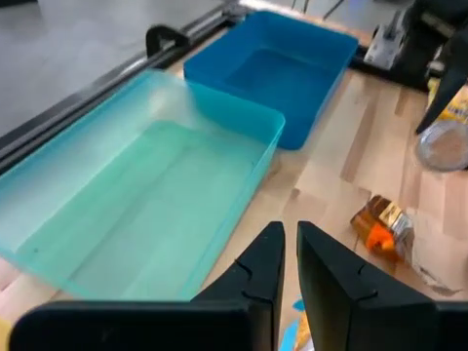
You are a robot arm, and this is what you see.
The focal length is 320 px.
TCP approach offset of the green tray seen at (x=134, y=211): 20.1 centimeters
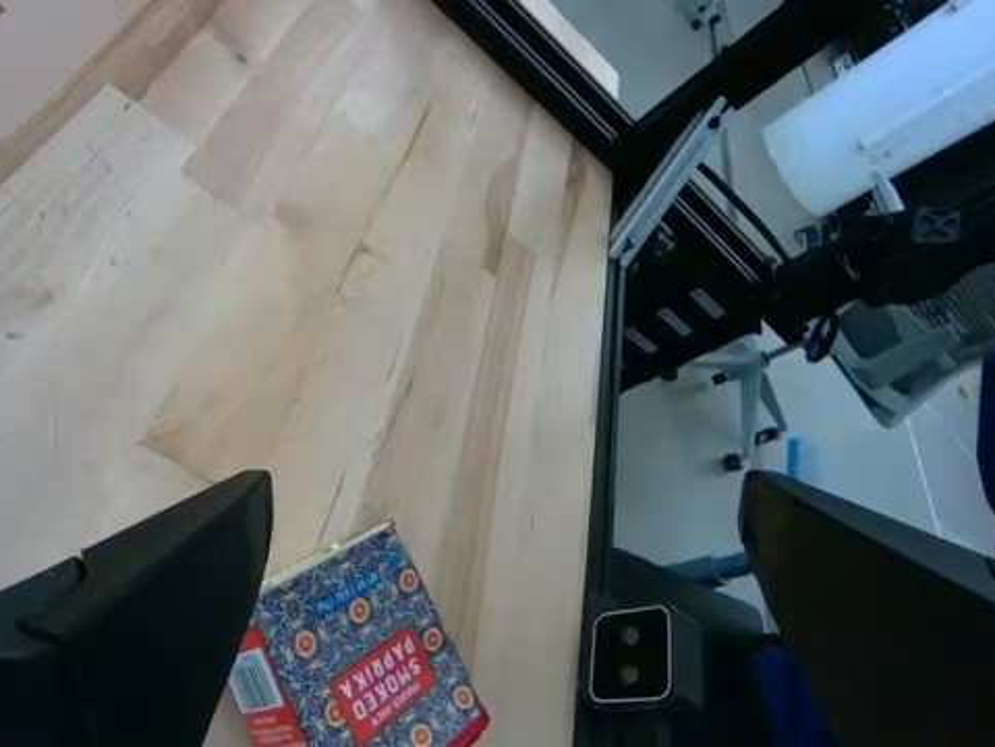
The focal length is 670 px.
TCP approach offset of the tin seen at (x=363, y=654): 7.6 centimeters
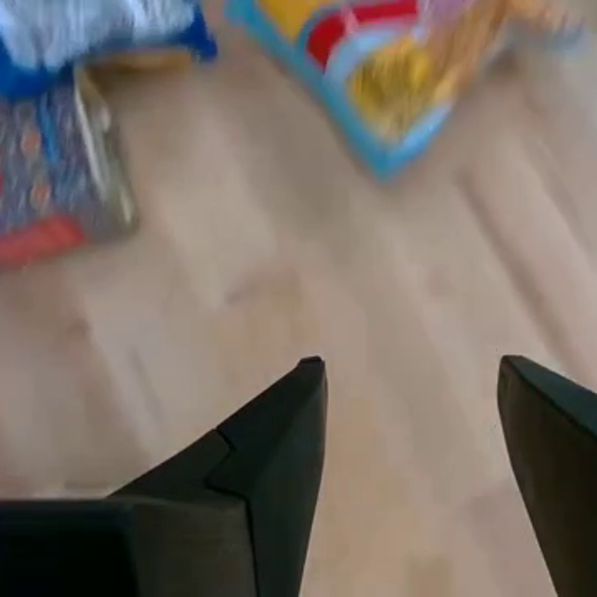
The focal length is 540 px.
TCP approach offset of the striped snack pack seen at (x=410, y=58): 14.6 centimeters
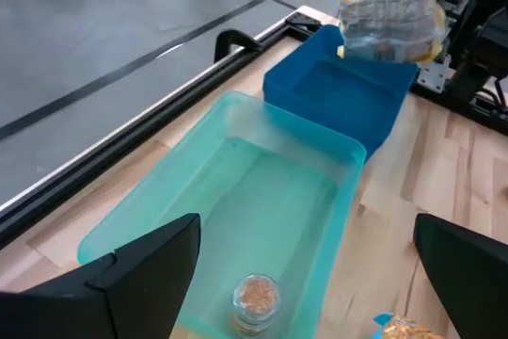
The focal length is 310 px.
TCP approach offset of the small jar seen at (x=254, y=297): 9.0 centimeters
